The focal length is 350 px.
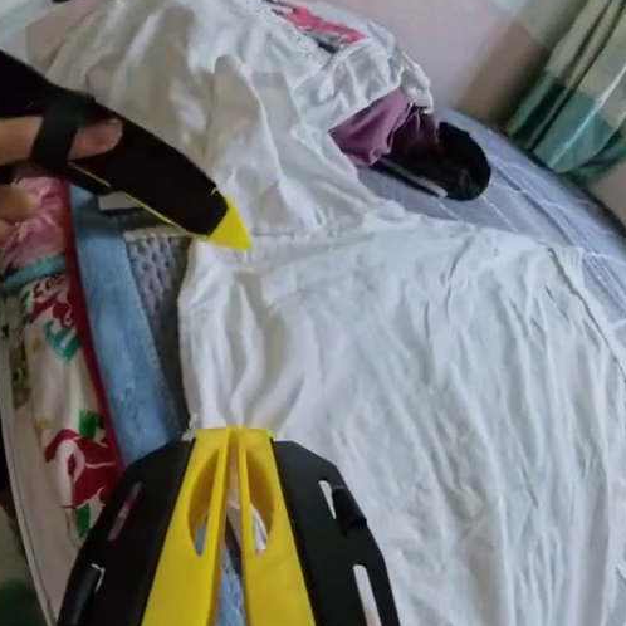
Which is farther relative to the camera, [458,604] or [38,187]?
[38,187]

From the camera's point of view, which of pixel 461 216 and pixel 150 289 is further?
pixel 461 216

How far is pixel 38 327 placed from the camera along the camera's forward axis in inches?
8.40

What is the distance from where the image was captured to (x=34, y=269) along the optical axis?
0.241 metres

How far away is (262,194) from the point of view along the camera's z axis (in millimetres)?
351

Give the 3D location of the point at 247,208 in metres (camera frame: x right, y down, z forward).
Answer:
(-0.059, -0.102, 0.339)

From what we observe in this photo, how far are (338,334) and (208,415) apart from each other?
0.398ft

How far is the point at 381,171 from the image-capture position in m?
0.531

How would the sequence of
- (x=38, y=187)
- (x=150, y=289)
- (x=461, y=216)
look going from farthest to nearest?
(x=461, y=216) > (x=38, y=187) > (x=150, y=289)

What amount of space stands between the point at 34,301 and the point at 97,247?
0.215 ft

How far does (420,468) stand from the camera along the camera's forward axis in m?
0.221

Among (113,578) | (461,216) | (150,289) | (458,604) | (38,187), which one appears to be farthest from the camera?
(461,216)

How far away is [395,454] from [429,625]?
11.5cm

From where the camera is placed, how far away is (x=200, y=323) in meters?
0.233

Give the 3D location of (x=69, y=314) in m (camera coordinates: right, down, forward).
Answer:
(-0.170, -0.010, 0.218)

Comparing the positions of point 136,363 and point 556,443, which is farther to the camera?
point 556,443

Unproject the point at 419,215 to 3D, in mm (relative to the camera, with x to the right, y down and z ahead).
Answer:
(139, -132, 468)

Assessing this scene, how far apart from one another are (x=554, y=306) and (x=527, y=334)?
0.494 ft

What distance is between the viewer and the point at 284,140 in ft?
1.310

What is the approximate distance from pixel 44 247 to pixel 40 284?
0.135ft

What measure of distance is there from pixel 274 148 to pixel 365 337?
0.795 ft

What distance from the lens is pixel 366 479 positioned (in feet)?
0.673

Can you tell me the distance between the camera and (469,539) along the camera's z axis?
19.7 cm
